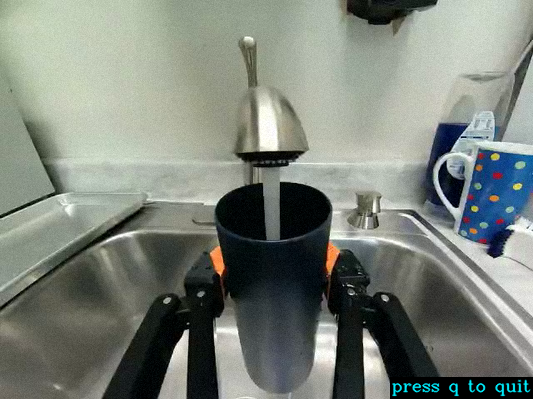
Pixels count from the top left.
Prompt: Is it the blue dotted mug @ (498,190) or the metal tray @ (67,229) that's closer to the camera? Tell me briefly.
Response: The blue dotted mug is closest.

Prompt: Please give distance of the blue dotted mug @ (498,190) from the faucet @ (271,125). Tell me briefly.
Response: Just about 35.1 cm.

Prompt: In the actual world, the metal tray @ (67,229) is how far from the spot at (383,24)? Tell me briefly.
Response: roughly 67.4 cm

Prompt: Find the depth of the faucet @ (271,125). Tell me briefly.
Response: Somewhere near 12.1 cm.

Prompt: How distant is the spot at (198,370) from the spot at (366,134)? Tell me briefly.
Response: About 43.9 cm, straight-line.

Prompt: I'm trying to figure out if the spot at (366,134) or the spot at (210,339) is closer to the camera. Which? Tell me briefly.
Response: Going with the spot at (210,339).

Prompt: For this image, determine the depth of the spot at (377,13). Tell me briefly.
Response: About 30.0 cm.

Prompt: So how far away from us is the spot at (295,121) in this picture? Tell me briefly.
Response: 12.5 cm.

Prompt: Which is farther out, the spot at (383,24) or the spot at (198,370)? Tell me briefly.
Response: The spot at (383,24) lies farther out.

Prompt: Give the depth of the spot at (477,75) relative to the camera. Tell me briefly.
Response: I'd estimate 32.8 cm.

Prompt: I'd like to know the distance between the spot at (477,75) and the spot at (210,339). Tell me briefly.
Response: Around 53.1 cm, point to point.

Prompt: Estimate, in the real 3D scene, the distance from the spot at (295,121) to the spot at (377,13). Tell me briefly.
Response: Estimated: 33.5 cm.

